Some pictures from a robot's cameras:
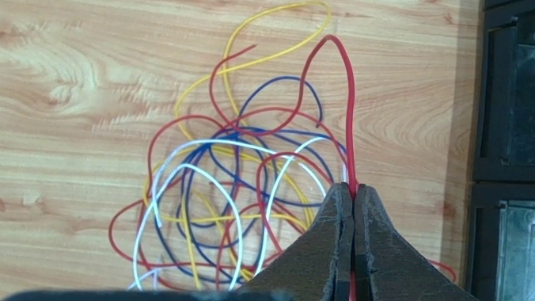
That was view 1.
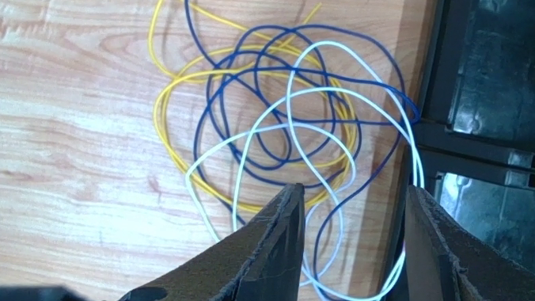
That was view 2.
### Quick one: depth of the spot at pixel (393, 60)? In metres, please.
about 0.316 m

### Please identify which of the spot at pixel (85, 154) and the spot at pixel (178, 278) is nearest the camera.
the spot at pixel (178, 278)

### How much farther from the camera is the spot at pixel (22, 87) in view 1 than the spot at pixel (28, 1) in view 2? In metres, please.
0.093 m

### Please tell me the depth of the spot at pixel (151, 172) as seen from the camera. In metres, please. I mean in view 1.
about 0.375 m

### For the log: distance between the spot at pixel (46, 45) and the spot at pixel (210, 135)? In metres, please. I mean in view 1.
about 0.135 m

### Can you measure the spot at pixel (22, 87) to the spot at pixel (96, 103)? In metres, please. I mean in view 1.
about 0.053 m

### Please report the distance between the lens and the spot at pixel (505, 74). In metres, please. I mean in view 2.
about 0.315 m

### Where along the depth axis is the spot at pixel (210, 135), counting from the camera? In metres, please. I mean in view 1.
about 0.374 m

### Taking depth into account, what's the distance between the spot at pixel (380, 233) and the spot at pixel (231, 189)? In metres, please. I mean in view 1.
about 0.269 m

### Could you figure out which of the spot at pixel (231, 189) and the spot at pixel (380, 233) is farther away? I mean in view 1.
the spot at pixel (231, 189)

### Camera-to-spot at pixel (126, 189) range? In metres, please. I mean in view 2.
about 0.316 m

